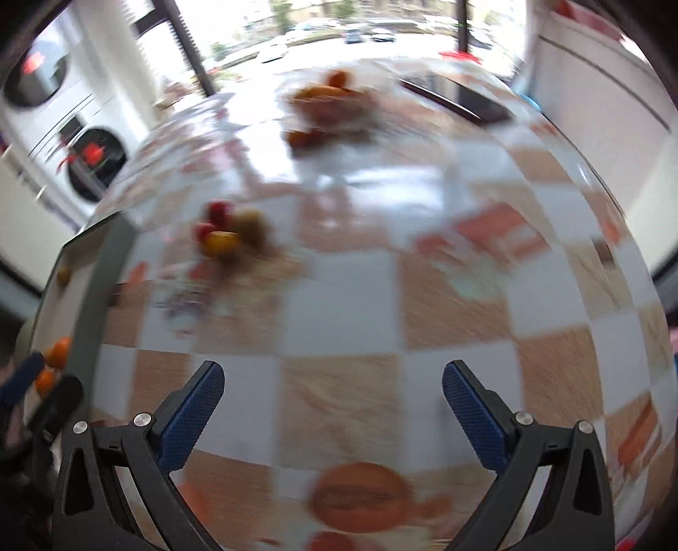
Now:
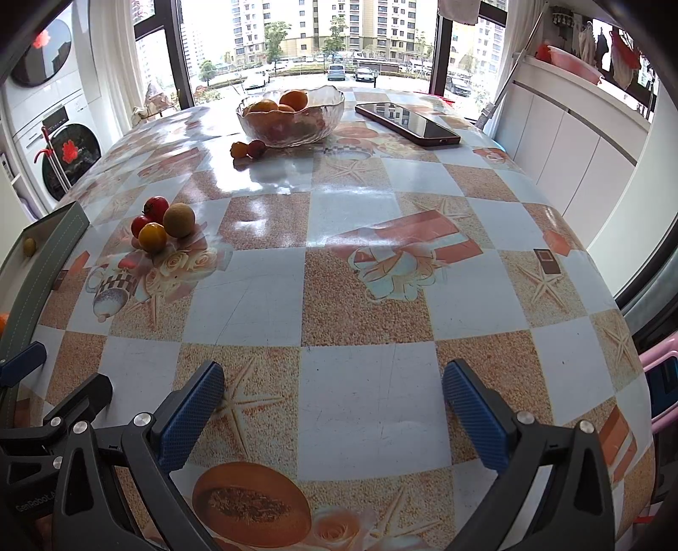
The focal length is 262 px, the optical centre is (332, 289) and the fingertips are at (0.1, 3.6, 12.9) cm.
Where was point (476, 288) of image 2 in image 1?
[545, 283]
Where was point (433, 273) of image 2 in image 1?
[508, 270]
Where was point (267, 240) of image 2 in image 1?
[346, 240]
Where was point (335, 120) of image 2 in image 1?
[384, 97]
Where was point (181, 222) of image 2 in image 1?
[252, 227]
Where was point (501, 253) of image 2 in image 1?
[564, 245]
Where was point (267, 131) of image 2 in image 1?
[317, 117]
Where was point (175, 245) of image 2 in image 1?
[249, 252]
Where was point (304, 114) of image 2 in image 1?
[355, 96]
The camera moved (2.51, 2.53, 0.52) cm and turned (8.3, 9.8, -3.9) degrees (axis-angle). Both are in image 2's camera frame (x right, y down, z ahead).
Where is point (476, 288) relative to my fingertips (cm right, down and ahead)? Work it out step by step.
In image 1: (545, 283)
Lens distortion: large, but it has little effect on this depth
Without the rotation = (545, 283) rotated by (-8.3, -9.8, 3.9) degrees = (479, 331)
Shift in y = 331 - 288 = 43 px
Pixels from centre = 331 - 289 = 42 px
Depth = (focal length * move down - pixels from centre * move ahead) / shift = (262 * 2.53 - 42 * 0.52) / 43 = (662.86 - 21.84) / 43 = 641.02 / 43 = 14.9 cm
Right of the camera ~ 9.2 cm
Down from the camera ~ -0.1 cm
Offset = (right, down, depth) - fingertips = (9.2, -0.1, 14.9) - (0.1, 3.6, 12.9) = (9.1, -3.7, 2.0) cm
Would closing now pinch that exact spot? no
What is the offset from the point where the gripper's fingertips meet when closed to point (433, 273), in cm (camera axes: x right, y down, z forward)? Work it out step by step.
In image 1: (508, 270)
Lens distortion: large, but it has little effect on this depth
Without the rotation = (508, 270) rotated by (-8.3, -9.8, 3.9) degrees = (449, 318)
Shift in y = 318 - 273 = 45 px
Pixels from centre = 318 - 289 = 29 px
Depth = (focal length * move down - pixels from centre * move ahead) / shift = (262 * 2.53 - 29 * 0.52) / 45 = (662.86 - 15.08) / 45 = 647.78 / 45 = 14.4 cm
Right of the camera ~ 5.9 cm
Down from the camera ~ -0.9 cm
Offset = (right, down, depth) - fingertips = (5.9, -0.9, 14.4) - (0.1, 3.6, 12.9) = (5.8, -4.5, 1.5) cm
Would closing now pinch that exact spot? no
